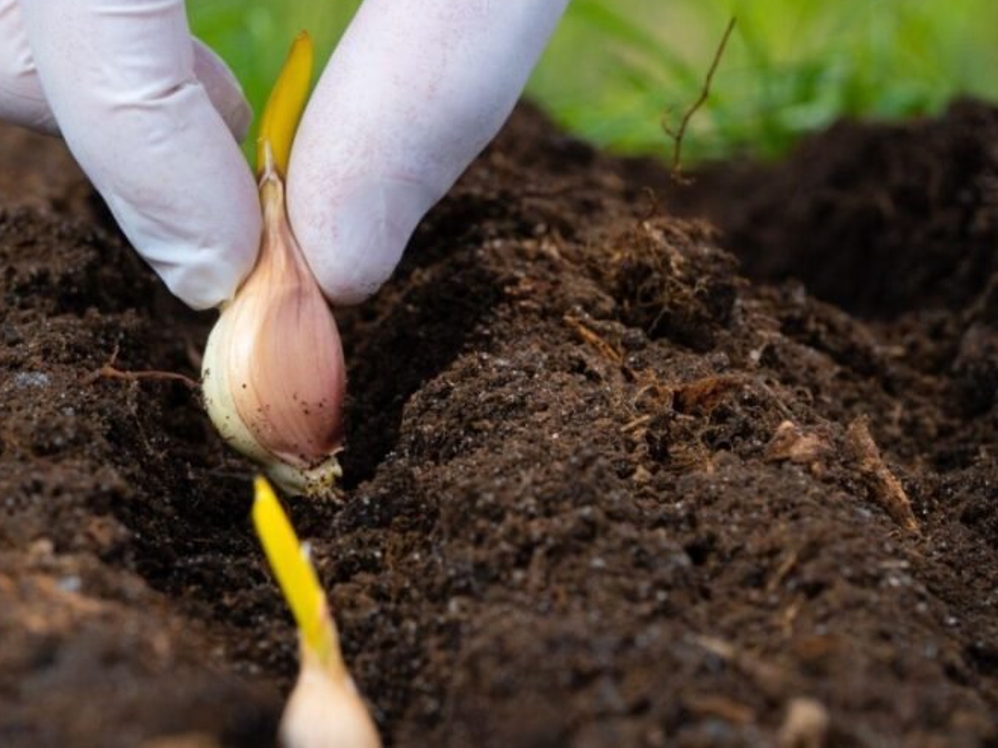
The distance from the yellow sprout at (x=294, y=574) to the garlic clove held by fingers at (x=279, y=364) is 6cm.
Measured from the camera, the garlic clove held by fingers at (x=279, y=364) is 33cm away.
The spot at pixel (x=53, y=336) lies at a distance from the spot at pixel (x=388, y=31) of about 5cm.
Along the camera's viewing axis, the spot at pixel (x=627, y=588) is 29cm out.
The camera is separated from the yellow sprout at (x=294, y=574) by 27cm.
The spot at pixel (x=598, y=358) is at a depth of 34cm.
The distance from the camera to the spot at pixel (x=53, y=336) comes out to 34cm.
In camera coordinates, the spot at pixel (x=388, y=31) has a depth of 33cm.
